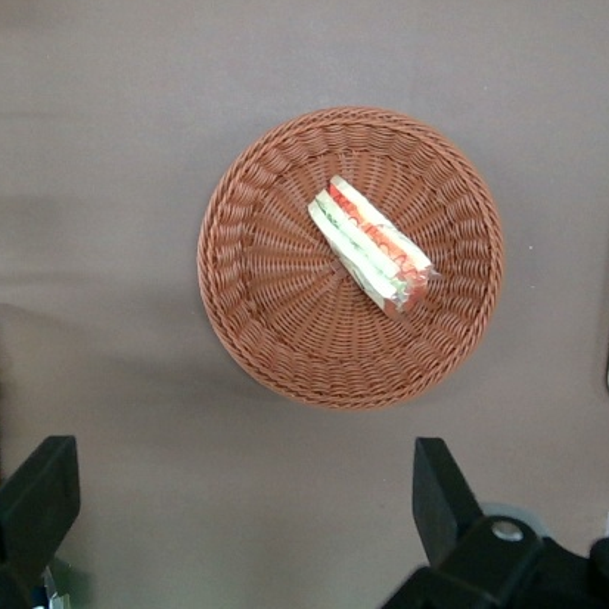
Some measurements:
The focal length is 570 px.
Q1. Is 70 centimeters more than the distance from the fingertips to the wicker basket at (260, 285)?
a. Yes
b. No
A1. a

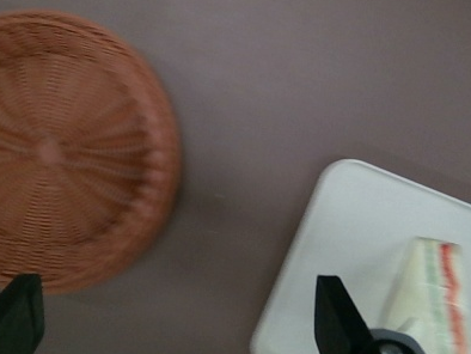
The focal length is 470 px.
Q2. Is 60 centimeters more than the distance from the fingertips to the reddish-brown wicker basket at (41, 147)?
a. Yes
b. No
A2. a

